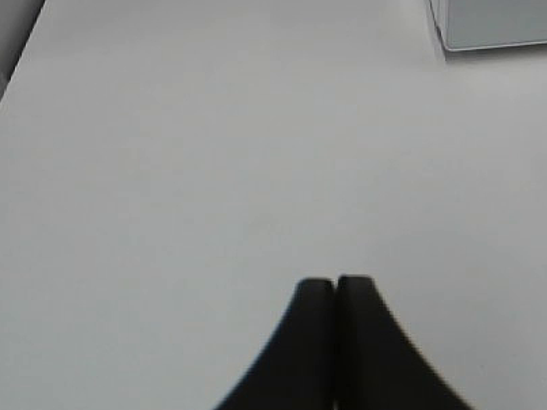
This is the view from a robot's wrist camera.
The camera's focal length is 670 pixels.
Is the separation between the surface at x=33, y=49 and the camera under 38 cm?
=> no
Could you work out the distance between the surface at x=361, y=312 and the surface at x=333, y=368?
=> 1.0 cm
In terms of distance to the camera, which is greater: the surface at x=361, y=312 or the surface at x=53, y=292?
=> the surface at x=53, y=292
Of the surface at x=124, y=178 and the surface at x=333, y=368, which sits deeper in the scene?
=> the surface at x=124, y=178
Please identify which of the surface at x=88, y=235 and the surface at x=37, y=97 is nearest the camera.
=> the surface at x=88, y=235
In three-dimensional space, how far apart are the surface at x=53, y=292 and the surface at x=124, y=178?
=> 9.6 cm
